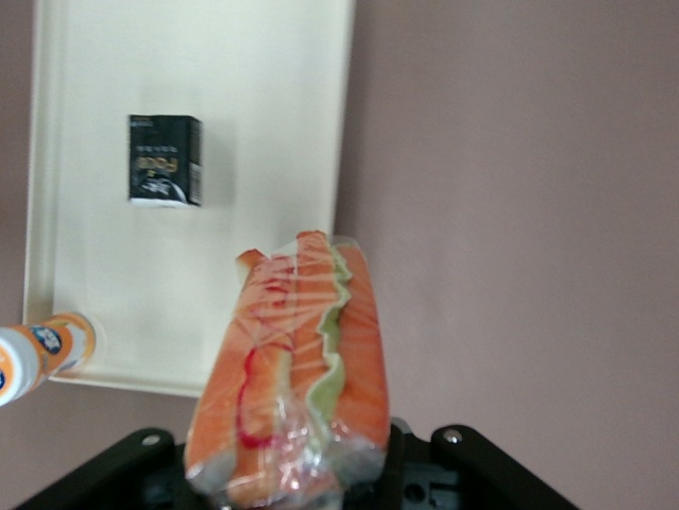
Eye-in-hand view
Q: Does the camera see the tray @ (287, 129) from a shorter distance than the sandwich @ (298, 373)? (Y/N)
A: N
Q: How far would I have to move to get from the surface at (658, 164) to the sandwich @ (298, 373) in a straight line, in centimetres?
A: 38.4 centimetres
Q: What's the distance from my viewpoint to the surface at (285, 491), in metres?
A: 0.080 metres
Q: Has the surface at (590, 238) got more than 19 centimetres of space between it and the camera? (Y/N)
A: Y
